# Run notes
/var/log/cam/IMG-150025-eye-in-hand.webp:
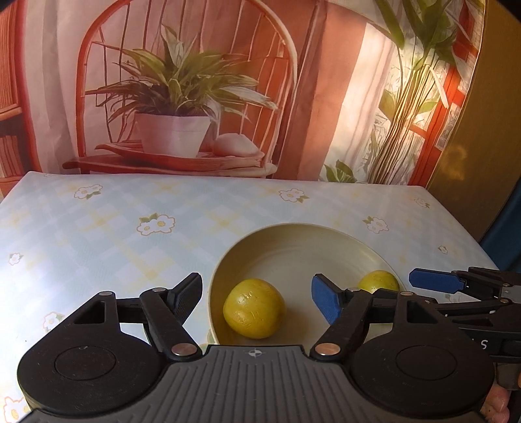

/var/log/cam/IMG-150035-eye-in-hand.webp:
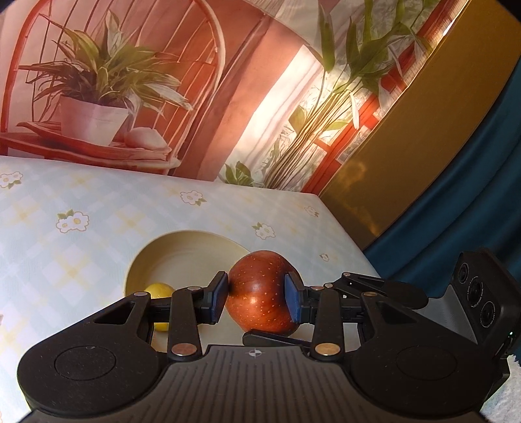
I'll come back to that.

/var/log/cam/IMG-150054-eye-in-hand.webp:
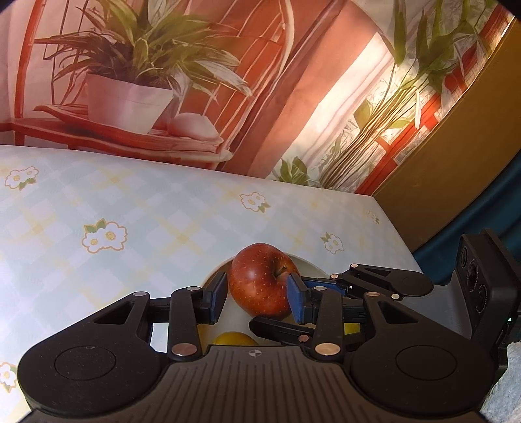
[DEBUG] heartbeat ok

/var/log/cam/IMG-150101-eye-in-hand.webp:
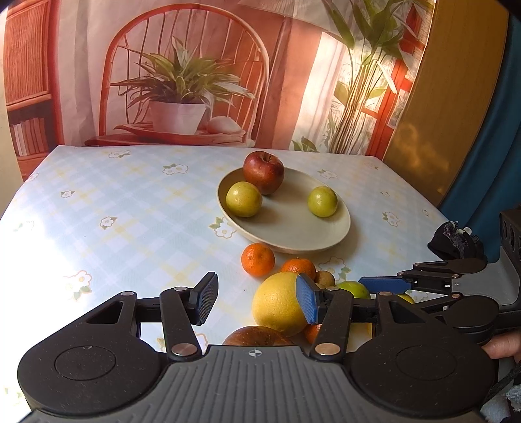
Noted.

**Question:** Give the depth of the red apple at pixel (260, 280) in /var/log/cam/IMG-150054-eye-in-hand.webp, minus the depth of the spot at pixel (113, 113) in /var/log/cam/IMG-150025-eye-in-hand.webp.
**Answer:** -0.178 meters

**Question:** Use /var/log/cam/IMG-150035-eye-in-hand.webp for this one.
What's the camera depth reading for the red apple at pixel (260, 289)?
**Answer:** 0.145 meters

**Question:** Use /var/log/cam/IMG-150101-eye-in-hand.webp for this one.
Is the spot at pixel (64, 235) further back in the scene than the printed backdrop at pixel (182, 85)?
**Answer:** no

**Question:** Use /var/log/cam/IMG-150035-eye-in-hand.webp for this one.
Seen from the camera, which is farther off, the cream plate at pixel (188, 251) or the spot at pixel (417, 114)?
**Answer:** the spot at pixel (417, 114)

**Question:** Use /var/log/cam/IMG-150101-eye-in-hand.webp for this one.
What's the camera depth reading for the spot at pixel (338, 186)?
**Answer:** 0.465 meters

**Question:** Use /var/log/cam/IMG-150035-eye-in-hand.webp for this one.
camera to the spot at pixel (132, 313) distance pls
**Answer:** 0.076 meters

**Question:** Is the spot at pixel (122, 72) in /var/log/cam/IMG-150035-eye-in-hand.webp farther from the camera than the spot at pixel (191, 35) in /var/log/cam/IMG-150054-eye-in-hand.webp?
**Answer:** yes

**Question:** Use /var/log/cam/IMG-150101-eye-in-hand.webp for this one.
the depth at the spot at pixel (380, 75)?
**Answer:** 0.573 meters

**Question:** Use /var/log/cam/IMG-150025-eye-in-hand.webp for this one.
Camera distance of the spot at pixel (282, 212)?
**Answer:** 0.325 meters

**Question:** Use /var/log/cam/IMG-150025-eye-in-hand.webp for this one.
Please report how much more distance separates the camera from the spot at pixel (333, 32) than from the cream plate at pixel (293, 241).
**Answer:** 0.061 meters

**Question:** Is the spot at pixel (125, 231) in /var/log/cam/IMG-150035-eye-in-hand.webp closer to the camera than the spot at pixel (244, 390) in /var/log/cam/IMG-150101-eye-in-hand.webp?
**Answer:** no

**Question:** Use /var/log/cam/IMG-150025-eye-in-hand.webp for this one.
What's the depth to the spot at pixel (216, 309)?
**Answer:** 0.176 meters

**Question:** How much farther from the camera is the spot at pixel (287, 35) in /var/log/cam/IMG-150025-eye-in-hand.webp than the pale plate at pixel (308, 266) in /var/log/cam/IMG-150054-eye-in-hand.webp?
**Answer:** 0.057 meters

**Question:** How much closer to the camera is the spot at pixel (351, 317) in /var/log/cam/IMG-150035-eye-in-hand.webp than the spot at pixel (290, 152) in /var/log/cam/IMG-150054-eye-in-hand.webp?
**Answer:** 0.410 meters

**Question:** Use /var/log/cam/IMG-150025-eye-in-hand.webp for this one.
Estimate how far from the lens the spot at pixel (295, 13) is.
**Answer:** 0.293 meters

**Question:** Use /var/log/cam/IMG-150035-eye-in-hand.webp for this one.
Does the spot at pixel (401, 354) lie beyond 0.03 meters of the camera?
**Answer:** yes

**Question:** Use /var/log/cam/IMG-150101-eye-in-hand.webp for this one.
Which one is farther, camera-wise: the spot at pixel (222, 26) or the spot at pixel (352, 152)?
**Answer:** the spot at pixel (352, 152)

